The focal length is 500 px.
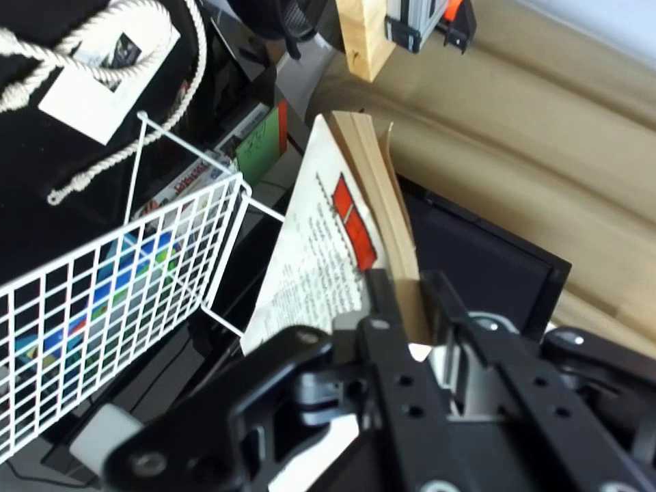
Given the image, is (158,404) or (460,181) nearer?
(158,404)

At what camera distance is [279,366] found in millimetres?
107

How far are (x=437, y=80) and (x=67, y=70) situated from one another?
4.535ft

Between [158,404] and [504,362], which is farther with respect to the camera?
[158,404]

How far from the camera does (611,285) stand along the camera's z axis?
1585mm

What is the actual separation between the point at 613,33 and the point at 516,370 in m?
1.88

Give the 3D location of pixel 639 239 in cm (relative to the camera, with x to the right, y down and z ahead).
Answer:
(95.7, -2.0, 157.9)

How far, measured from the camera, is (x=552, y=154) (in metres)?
1.63

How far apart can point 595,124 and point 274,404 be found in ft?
5.86

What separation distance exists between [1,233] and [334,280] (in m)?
0.55

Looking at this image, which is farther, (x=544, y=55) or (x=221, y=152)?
(x=544, y=55)

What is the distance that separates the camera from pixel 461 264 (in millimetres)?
1377

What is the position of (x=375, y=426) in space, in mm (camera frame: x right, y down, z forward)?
(9, 33, 93)

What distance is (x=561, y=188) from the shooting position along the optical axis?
5.308ft

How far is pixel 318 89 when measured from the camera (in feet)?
5.76

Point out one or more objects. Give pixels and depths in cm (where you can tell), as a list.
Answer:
- white wire rack (57, 328)
- book (306, 262): 22.6 cm

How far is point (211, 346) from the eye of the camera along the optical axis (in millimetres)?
1154

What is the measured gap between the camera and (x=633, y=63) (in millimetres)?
1617
